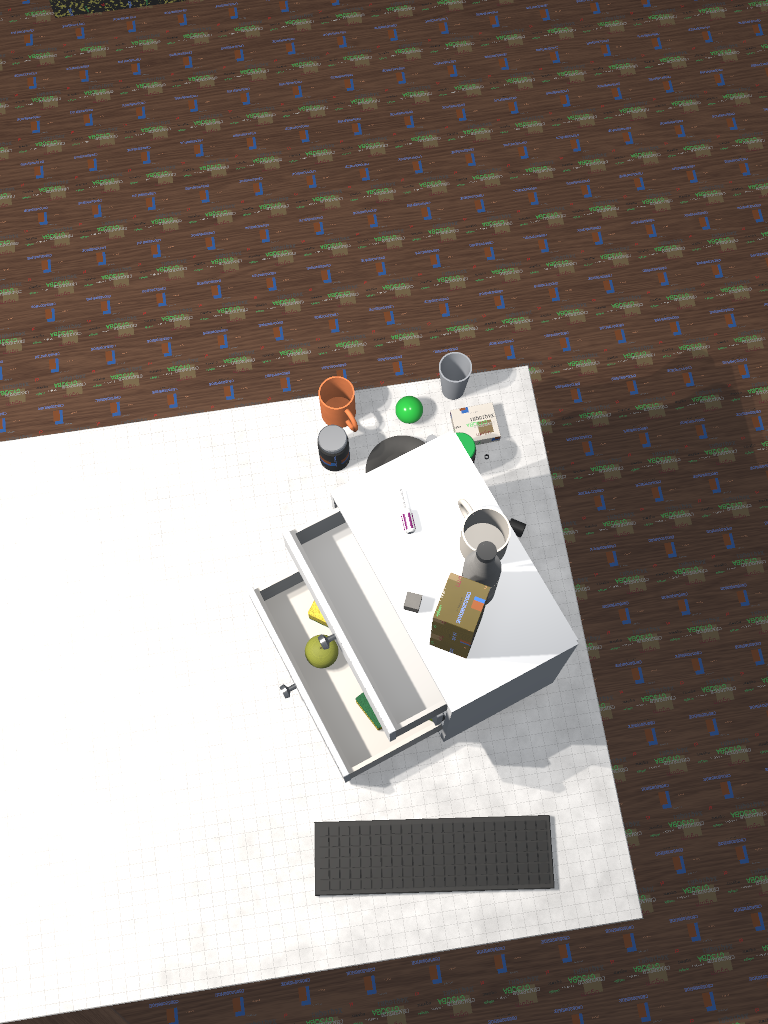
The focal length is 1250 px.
[request] Could you estimate how far the mug at column 338, row 402 is from the camera? Give it in metres. Digits only.
[reply] 2.58
[request] Would the bottle at column 483, row 567 be farther from the viewpoint than the surface at column 413, row 161? (yes/no)
[reply] No
[request] is the surface at column 356, row 115 closer than 5 m to the camera
(yes/no)
[reply] Yes
[request] Find the distance between the block at column 412, row 602 and the camera. Give it in metres. Digits only.
[reply] 2.06
[request] Work out whether the surface at column 318, row 856 or the surface at column 480, row 364 is the more distant one.
[reply] surface at column 480, row 364
[request] quick q: the surface at column 236, row 371 farther from cam than the surface at column 399, row 435? (yes/no)
[reply] Yes
[request] Can you tell how far the surface at column 461, row 1021 is from the camera? Give it in metres. Digits only.
[reply] 2.91
